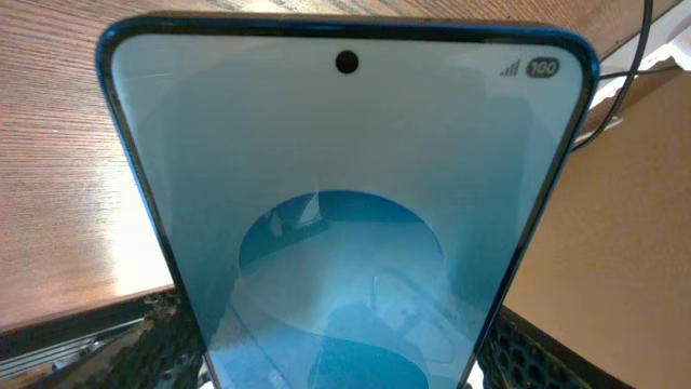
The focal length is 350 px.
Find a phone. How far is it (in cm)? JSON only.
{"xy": [347, 144], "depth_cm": 5.8}
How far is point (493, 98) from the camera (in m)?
0.055
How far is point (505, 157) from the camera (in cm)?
6.0
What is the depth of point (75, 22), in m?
0.112
